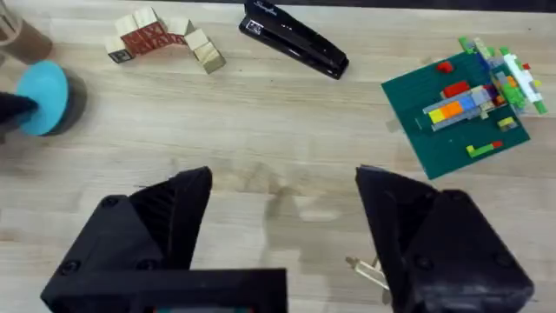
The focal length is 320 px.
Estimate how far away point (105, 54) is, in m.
0.522
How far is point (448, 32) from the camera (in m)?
0.504
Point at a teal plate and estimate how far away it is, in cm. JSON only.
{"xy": [43, 98], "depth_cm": 48.7}
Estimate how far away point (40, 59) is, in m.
0.519
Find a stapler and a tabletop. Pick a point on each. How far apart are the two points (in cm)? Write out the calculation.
Stapler: pixel (295, 39), depth ≈ 46.7 cm
Tabletop: pixel (260, 130), depth ≈ 47.9 cm
Gap in the image plane ≈ 14.4 cm
Depth gap = 47.9 - 46.7 = 1.2 cm
Straight-line distance = sqrt(gap in the image plane^2 + depth gap^2) = sqrt(14.4^2 + 1.2^2) = 14.4 cm
